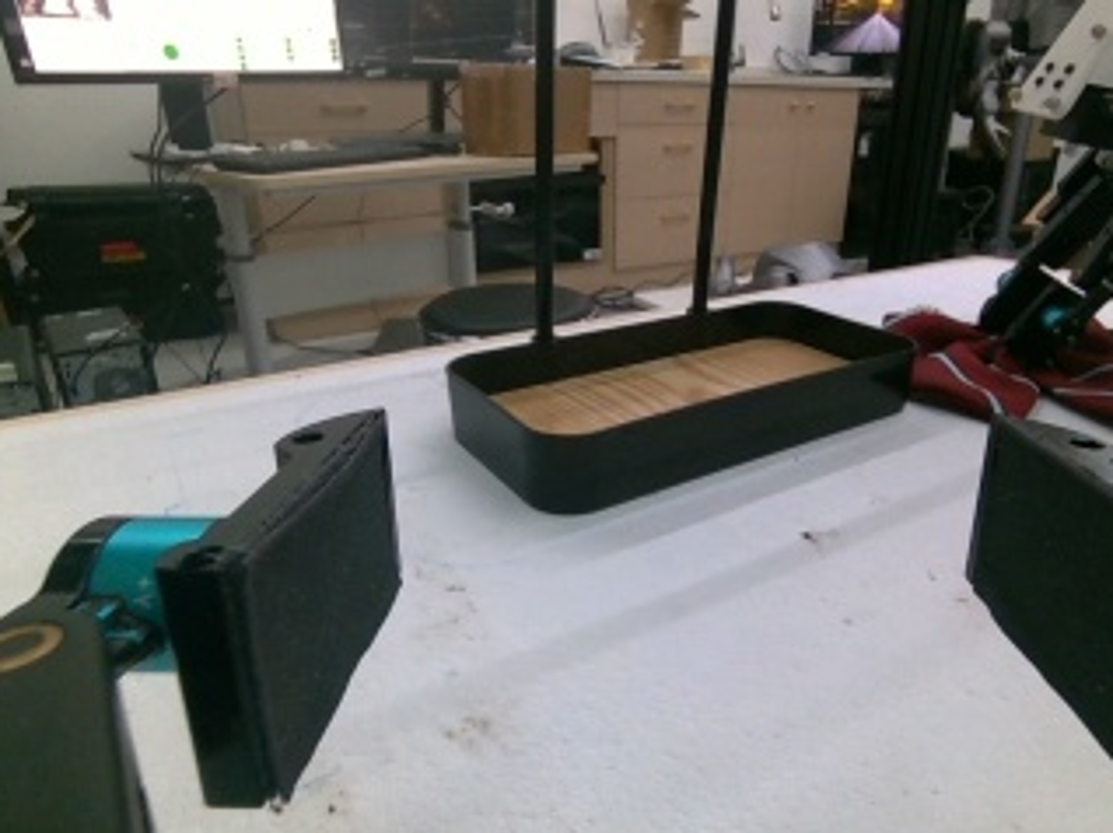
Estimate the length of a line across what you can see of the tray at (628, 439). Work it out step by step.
Actual size ≈ 19.7 cm
Opposite edges: (464, 445), (912, 361)
Size in the image = √((912 - 464)² + (445 - 361)²) = 456 px
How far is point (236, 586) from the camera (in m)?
0.06
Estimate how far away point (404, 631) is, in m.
0.21
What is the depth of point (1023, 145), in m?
3.25
